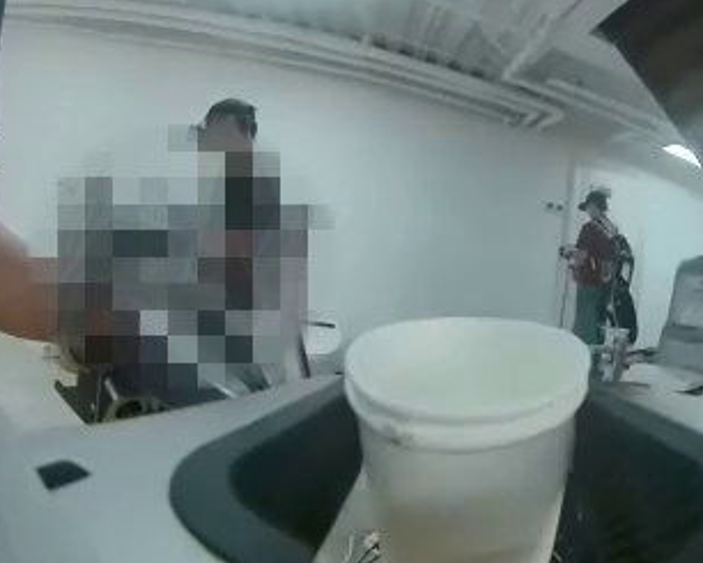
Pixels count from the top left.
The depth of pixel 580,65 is 187 cm.
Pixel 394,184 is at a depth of 281 cm.
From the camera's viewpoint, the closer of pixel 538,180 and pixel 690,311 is pixel 690,311.
